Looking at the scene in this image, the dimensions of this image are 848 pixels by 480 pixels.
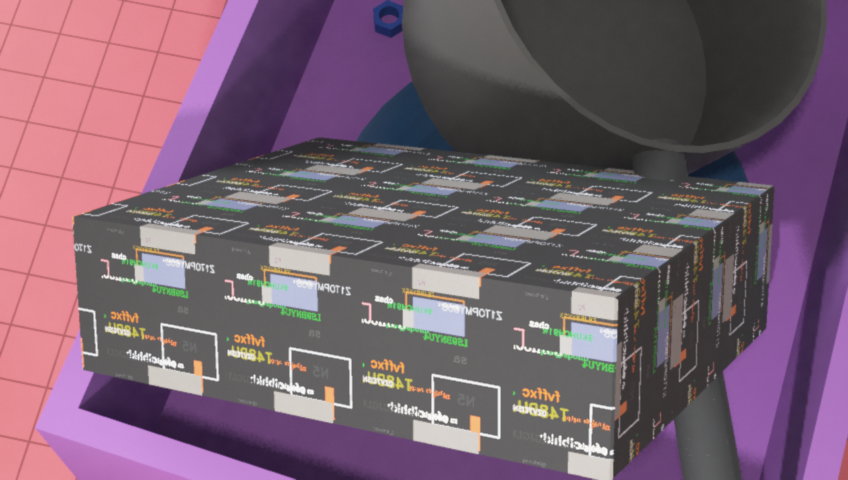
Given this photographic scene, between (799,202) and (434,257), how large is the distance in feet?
1.02

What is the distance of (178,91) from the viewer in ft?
2.54

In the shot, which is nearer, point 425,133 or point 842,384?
point 842,384

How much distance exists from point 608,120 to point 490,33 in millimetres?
125

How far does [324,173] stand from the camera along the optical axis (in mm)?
622

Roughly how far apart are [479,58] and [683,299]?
164 mm

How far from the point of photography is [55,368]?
0.71 meters

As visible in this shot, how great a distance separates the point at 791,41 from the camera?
2.231 ft

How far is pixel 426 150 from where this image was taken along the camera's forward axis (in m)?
0.67

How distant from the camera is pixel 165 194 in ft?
1.93

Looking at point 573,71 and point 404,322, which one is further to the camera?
point 573,71

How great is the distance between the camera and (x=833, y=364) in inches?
23.12

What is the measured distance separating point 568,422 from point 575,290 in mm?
44

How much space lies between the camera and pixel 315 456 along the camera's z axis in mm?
692

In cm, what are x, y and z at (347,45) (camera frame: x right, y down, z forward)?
(-4.0, -10.2, 78.3)

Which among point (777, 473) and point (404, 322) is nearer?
point (404, 322)

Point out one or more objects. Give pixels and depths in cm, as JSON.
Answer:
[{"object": "box", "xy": [433, 295], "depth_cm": 48.4}]

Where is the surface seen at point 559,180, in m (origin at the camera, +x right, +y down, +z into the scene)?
(0.055, -0.024, 0.607)
